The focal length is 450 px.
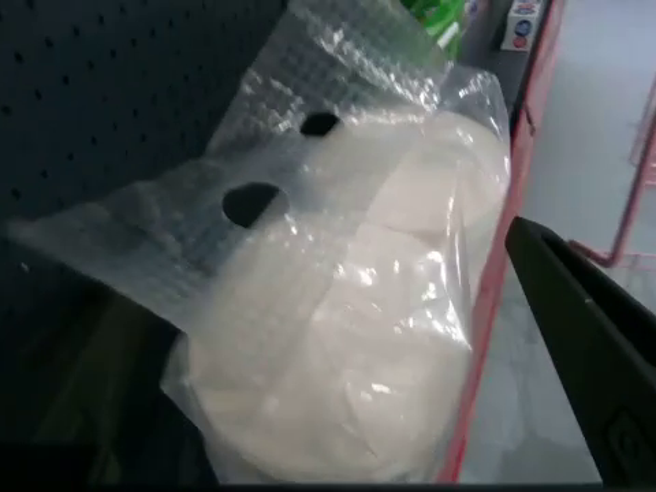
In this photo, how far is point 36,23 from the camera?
235 millimetres

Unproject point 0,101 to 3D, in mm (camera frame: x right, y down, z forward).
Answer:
(-174, -77, 227)

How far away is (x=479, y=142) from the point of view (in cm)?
15.5

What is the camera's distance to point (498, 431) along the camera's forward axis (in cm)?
111.4

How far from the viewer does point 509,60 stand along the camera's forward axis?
0.614m

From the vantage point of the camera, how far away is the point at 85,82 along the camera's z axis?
27.3 centimetres

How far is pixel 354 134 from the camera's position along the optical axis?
0.150 meters

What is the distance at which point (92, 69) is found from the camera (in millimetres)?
275

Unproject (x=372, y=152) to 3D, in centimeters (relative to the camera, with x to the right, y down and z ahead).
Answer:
(1.4, -2.9, 14.2)

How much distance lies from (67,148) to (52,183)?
0.080ft

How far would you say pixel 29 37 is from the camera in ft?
0.767

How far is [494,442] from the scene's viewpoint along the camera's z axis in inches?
43.34

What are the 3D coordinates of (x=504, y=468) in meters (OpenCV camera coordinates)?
(0.420, 0.530, 1.081)
